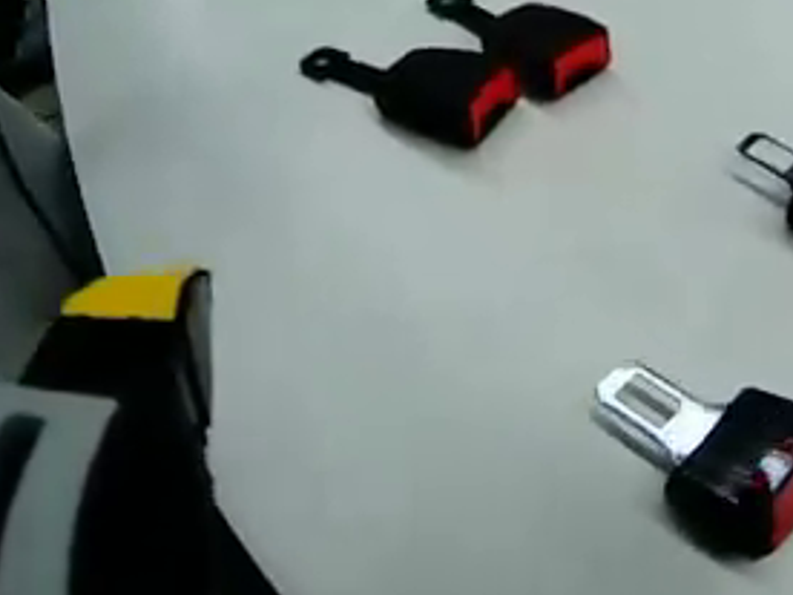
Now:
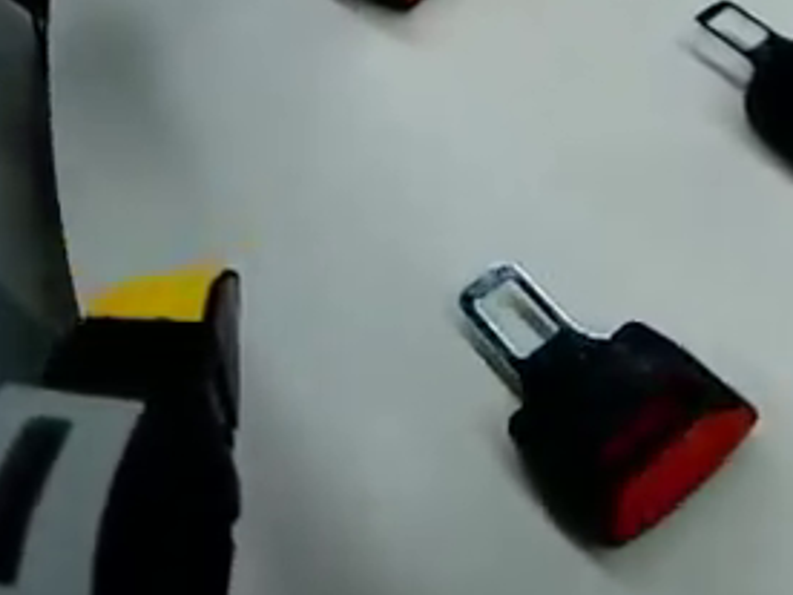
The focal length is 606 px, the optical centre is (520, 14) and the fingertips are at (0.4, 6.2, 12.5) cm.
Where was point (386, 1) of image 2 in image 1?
[451, 140]
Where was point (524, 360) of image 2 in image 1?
[657, 431]
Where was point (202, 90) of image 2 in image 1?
[278, 221]
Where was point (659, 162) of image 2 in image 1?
[724, 268]
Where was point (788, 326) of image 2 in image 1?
out of view
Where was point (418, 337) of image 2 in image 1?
[555, 426]
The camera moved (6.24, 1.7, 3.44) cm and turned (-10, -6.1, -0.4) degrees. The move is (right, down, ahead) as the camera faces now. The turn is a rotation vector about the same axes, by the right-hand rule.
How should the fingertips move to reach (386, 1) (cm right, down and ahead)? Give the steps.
In image 1: (451, 140)
Lens distortion: small
Without the rotation = (451, 140) rotated by (10, 6.1, 0.4) degrees = (516, 32)
Shift in x = 516 - 386 = 130 px
Pixels from centre = 516 - 520 = -4 px
Depth = (focal length × move right - pixels from centre × move ahead) / shift = (606 × 6.24 - (-4) × 3.44) / 130 = (3781.44 - (-13.76)) / 130 = 3795.2 / 130 = 29.2 cm
Right of the camera = (x - centre x) × depth / focal length = (386 - 520) × 29.2 / 606 = -6.5 cm
Down from the camera = (y - centre y) × depth / focal length = (1 - 14) × 29.2 / 606 = -0.6 cm
Offset = (right, down, depth) - fingertips = (-6.5, -0.6, 29.2) - (0.4, 6.2, 12.5) = (-6.9, -6.8, 16.7) cm
Between the fingers? no
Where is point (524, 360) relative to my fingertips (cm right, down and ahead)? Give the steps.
In image 1: (657, 431)
Lens distortion: too large to triangulate
Depth by eye ≈ 14.4 cm
Right of the camera ≈ 0.1 cm
Down from the camera ≈ 9.3 cm
Offset = (right, down, depth) - fingertips = (0.1, 9.3, 14.4) - (0.4, 6.2, 12.5) = (-0.3, 3.1, 1.9) cm
Between the fingers? no
